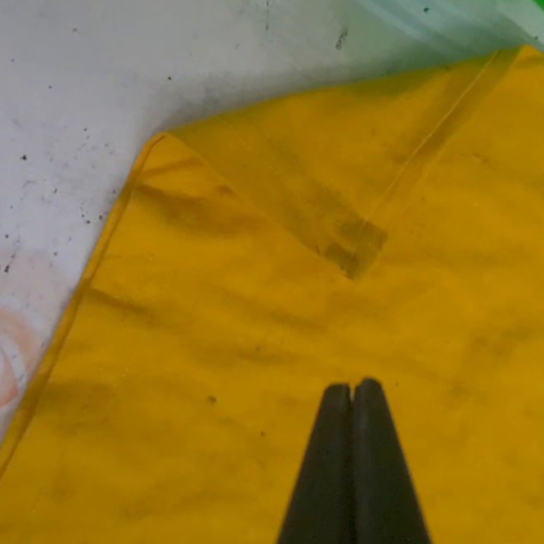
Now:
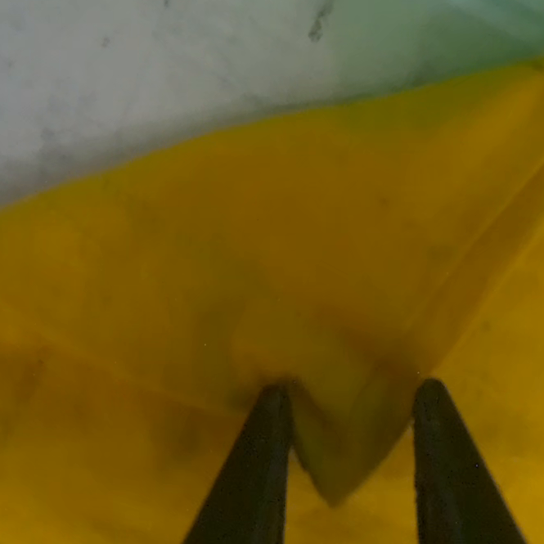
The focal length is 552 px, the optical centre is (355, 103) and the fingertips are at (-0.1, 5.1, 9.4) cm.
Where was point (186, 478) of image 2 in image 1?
[270, 269]
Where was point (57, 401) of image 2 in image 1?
[208, 223]
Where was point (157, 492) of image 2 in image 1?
[255, 275]
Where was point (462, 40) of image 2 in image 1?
[412, 52]
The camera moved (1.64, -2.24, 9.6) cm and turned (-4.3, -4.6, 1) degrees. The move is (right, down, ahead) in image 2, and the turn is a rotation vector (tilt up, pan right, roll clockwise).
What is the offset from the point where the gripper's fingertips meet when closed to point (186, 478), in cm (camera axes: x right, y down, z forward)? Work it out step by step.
In image 1: (270, 269)
Lens distortion: small
Without the rotation = (270, 269) rotated by (4.3, 4.6, -1) degrees = (319, 225)
Shift in y = 225 - 478 = -253 px
Pixels from centre = 225 - 103 = 122 px
Depth = (focal length · move down - pixels from centre · move ahead) / shift = (552 · (-2.24) - 122 · 9.6) / (-253) = (-1236.48 - 1171.2) / (-253) = -2407.68 / (-253) = 9.5 cm
Right of the camera ≈ -2.9 cm
Down from the camera ≈ 6.1 cm
Offset = (right, down, depth) - fingertips = (-2.9, 6.1, 9.5) - (-0.1, 5.1, 9.4) = (-2.8, 1.0, 0.1) cm
Would closing now pinch that exact spot? maybe
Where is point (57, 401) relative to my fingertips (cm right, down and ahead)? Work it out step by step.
In image 1: (208, 223)
Lens distortion: small
Without the rotation = (208, 223) rotated by (4.3, 4.6, -1) degrees = (258, 181)
Shift in y = 181 - 401 = -220 px
Pixels from centre = 181 - 103 = 78 px
Depth = (focal length · move down - pixels from centre · move ahead) / shift = (552 · (-2.24) - 78 · 9.6) / (-220) = (-1236.48 - 748.8) / (-220) = -1985.28 / (-220) = 9.0 cm
Right of the camera ≈ -4.9 cm
Down from the camera ≈ 4.6 cm
Offset = (right, down, depth) - fingertips = (-4.9, 4.6, 9.0) - (-0.1, 5.1, 9.4) = (-4.8, -0.5, -0.4) cm
Would closing now pinch that exact spot? maybe
